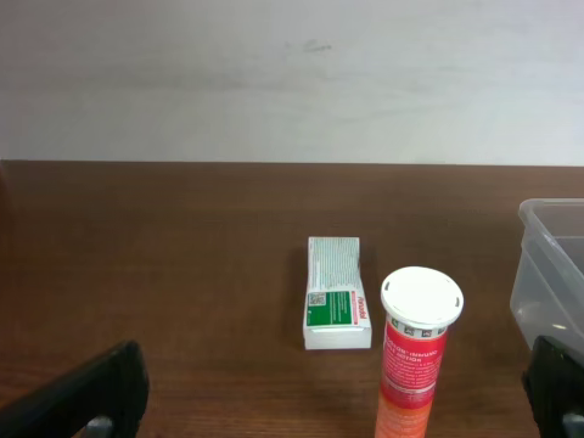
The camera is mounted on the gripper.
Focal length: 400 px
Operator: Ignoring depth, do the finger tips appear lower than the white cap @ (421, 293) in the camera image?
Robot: Yes
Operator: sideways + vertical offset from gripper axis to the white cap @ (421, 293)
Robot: Right by 1.4 in / down by 1.1 in
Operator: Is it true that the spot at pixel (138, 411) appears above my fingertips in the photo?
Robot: No
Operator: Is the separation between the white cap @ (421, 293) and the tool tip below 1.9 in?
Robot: No
